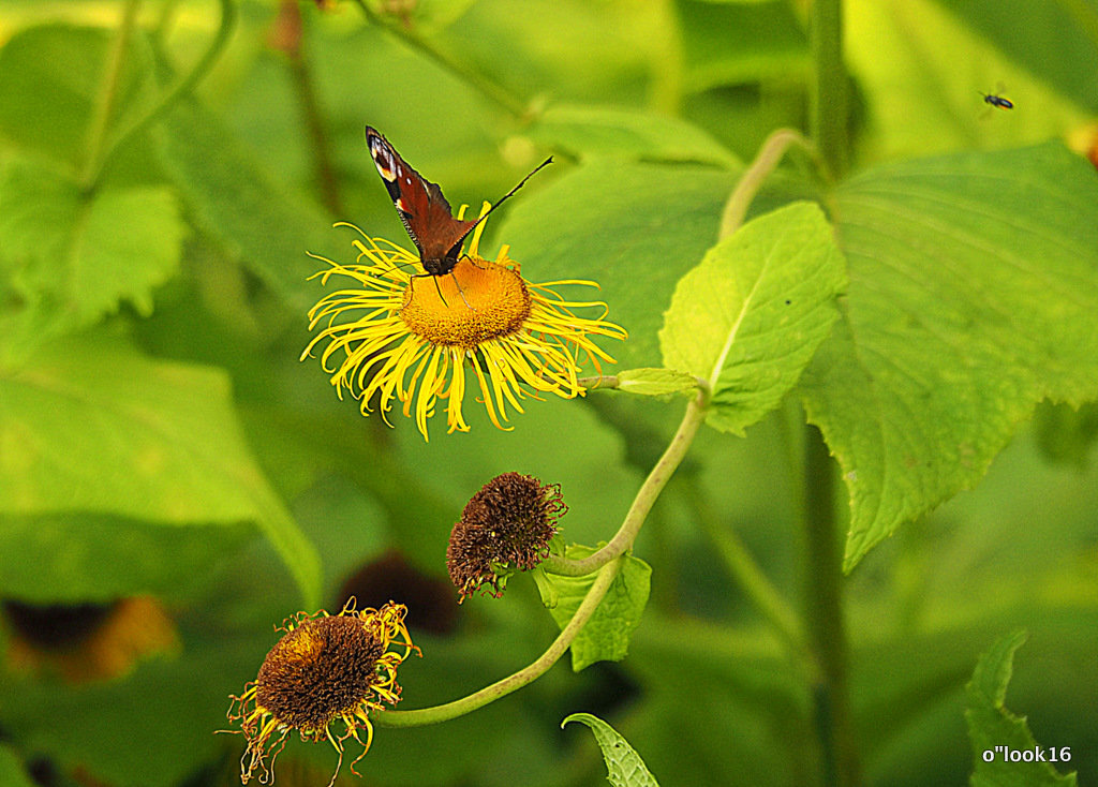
> Depth reading at the butterfly (cm)?
34.2 cm
> Estimate the physical length of the brown withered flower @ x=322, y=684 from the picture. Give it in cm.
4.2 cm
> How far does the brown withered flower @ x=322, y=684 lie from the point of view of this shot (cm)?
31.6 cm
